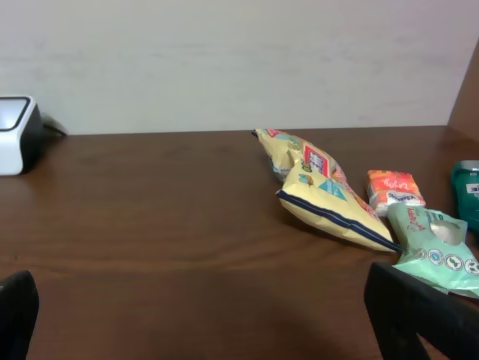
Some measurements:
Query: how much to nudge the hand left or right for the small orange packet
Result: 9.6 inches right.
Query: Suppose you drive the end effector forward by 5 inches. Would you still come up short of the small orange packet? Return a boolean.
Result: true
Query: Which way must you shift to be aligned with the pale green pouch: left or right?
Result: Right, as far as I can tell.
Query: Tell me the sideways distance I'd have to cover to line up with the yellow snack bag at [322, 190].
Result: Should be 5.0 inches right.
Query: From the fingertips, how far forward (along the gripper axis) is the yellow snack bag?
Result: I'd say 8.6 inches.
